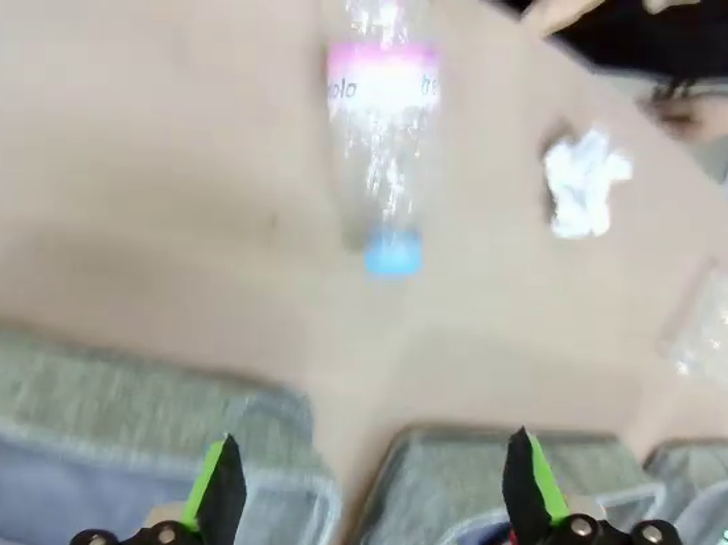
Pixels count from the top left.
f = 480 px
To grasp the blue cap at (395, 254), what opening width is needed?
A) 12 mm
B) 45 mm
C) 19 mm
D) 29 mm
D) 29 mm
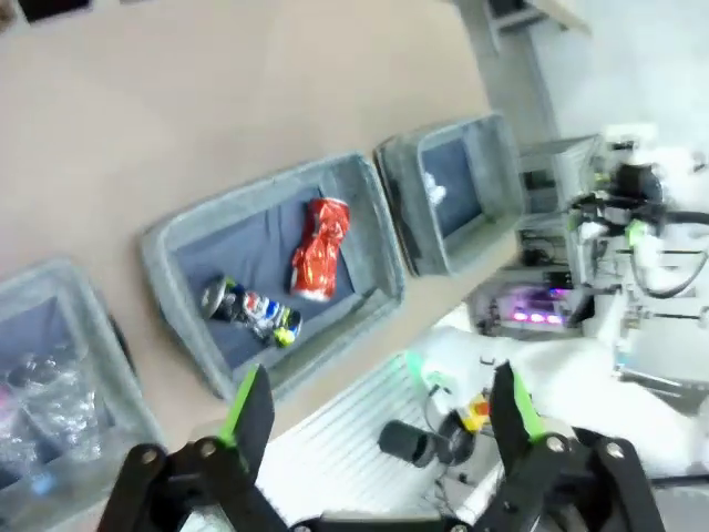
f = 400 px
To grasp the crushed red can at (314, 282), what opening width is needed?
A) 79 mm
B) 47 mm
B) 47 mm
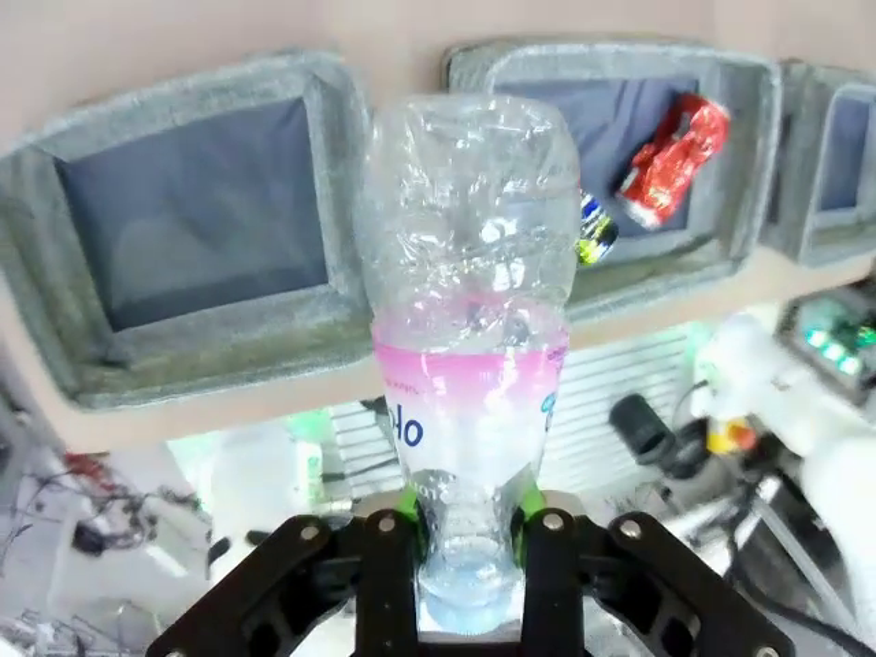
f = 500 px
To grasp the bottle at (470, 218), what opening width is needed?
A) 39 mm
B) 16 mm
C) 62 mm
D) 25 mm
A) 39 mm
